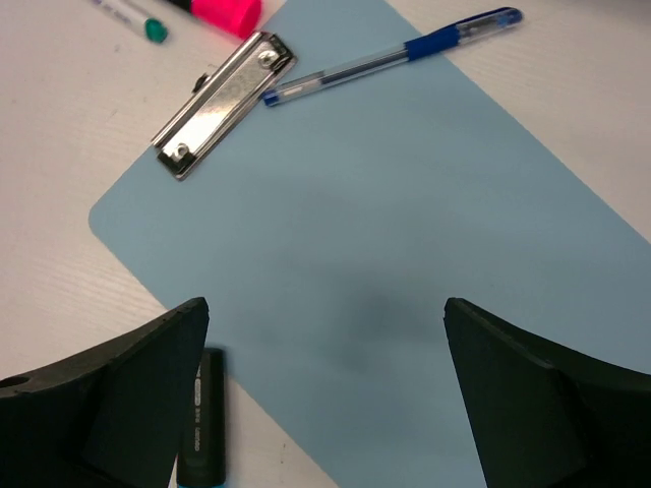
Operator: Estimate the true distance between the blue clipboard seen at 407,254 and the spot at 70,271.
Robot: Approximately 0.198 m.
Operator: Estimate the true distance between the spot at 187,76 and the spot at 624,237.
Robot: Approximately 0.263 m.
Operator: Estimate the true distance between the spot at 480,260 and the spot at 627,76.
Robot: Approximately 0.130 m.
